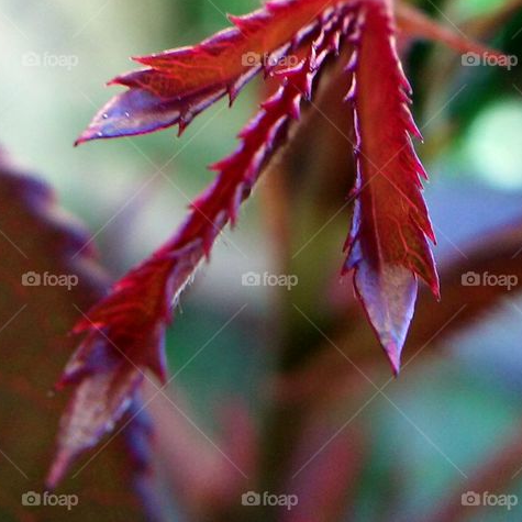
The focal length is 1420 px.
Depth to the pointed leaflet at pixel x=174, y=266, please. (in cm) 4.8 cm
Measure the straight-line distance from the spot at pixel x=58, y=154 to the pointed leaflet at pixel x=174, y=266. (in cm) 6.0 cm
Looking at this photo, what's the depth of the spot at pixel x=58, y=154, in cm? 10.7 cm
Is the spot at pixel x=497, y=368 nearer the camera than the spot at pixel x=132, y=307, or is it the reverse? The spot at pixel x=132, y=307
